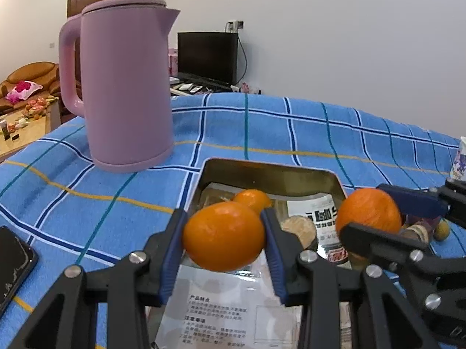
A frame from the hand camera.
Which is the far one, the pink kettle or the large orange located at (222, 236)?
The pink kettle
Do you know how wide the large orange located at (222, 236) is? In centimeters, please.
3.7 centimetres
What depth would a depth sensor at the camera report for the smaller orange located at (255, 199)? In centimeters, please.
21.2 centimetres
